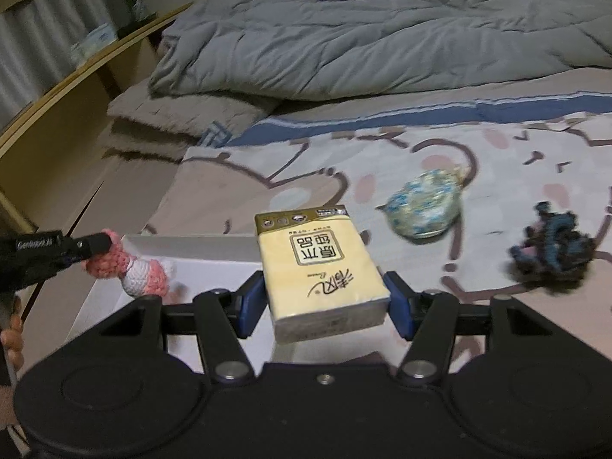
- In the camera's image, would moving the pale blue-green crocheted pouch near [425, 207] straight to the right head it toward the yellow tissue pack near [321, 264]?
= no
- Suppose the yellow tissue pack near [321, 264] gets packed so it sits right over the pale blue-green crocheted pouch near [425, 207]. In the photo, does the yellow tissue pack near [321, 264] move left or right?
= right
